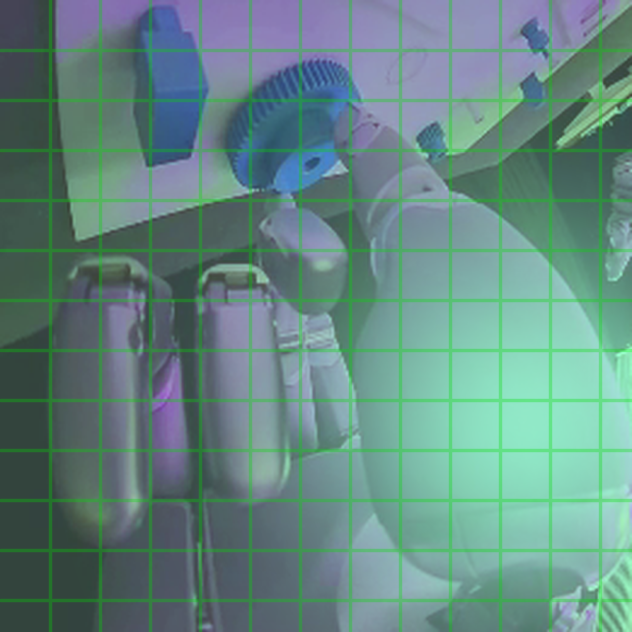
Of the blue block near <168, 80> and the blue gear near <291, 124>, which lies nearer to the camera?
The blue block.
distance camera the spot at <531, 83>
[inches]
8.4 inches.
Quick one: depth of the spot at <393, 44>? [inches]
4.5 inches.
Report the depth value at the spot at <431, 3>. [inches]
3.7 inches.
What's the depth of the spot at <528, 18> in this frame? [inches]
5.1 inches.
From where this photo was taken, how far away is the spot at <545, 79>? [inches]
9.5 inches.
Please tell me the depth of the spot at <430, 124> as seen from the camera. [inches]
8.4 inches.
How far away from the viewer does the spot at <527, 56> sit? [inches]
7.0 inches.
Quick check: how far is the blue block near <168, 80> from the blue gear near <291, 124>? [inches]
2.4 inches.
